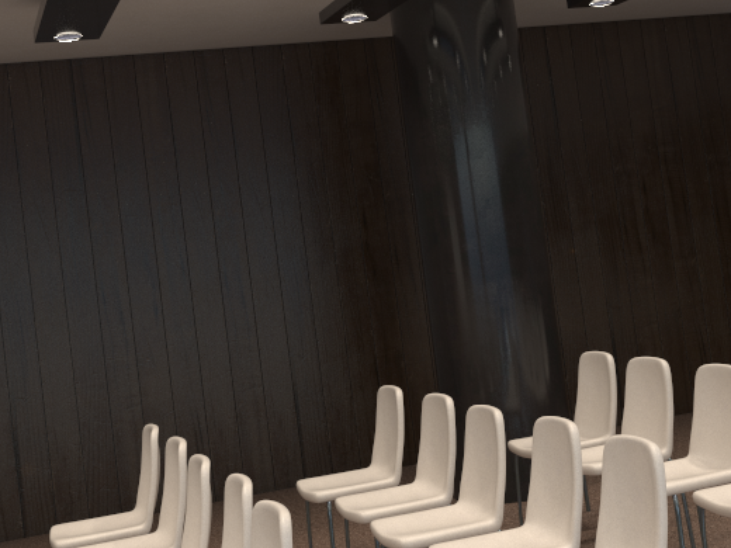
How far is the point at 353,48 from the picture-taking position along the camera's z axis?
902 cm

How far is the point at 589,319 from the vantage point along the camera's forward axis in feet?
31.4

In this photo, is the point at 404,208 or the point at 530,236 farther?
the point at 404,208

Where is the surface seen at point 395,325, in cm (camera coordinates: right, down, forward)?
(22, 37, 909)

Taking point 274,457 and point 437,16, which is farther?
point 274,457

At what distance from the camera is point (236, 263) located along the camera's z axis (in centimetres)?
873

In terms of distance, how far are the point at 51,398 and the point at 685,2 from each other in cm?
544

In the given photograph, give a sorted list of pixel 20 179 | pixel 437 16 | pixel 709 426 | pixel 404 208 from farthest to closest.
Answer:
1. pixel 404 208
2. pixel 20 179
3. pixel 437 16
4. pixel 709 426

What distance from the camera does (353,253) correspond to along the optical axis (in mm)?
8998

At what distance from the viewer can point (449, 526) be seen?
5126mm

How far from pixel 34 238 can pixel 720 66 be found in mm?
5607

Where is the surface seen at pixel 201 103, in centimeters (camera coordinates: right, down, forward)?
(-116, -121, 866)

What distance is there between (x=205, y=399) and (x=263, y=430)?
0.47 m

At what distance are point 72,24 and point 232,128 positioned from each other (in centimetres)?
265

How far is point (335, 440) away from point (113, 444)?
1.57m

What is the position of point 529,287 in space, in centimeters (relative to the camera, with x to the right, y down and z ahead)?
(99, 8, 750)

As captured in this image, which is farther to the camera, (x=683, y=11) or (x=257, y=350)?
(x=683, y=11)

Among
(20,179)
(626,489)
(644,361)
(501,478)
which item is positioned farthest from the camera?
(20,179)

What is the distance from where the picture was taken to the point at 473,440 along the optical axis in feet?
17.7

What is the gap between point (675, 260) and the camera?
32.2ft

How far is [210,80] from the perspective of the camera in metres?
8.68

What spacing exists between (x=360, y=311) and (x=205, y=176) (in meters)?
1.49

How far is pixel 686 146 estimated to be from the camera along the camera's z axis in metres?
9.88
